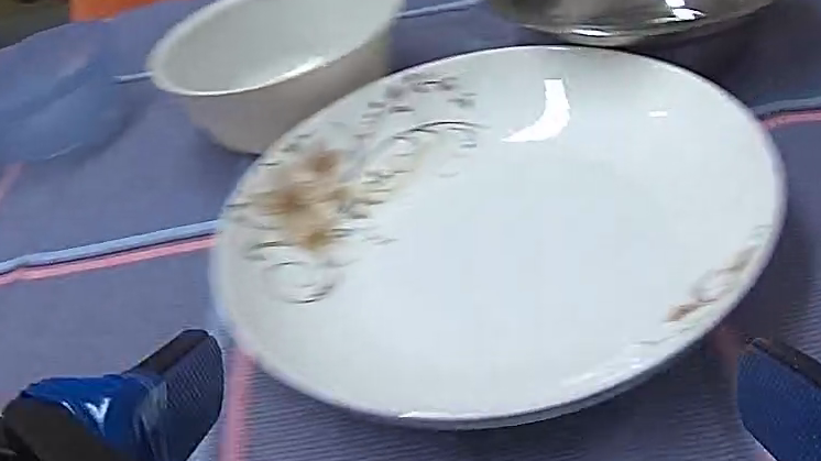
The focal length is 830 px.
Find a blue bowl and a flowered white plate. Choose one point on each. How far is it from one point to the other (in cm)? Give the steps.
Blue bowl: pixel (47, 100), depth: about 37.0 cm
Flowered white plate: pixel (488, 239), depth: about 28.2 cm
Difference in the image plane: about 22.8 cm
Depth difference = 37.0 - 28.2 = 8.8 cm
Distance = sqrt(difference in the image plane^2 + depth difference^2) = sqrt(22.8^2 + 8.8^2) = 24.4 cm
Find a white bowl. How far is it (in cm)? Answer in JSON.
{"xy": [273, 51], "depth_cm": 40.1}
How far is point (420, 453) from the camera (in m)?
0.212
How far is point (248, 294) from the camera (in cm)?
24.4
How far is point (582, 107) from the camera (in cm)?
31.4
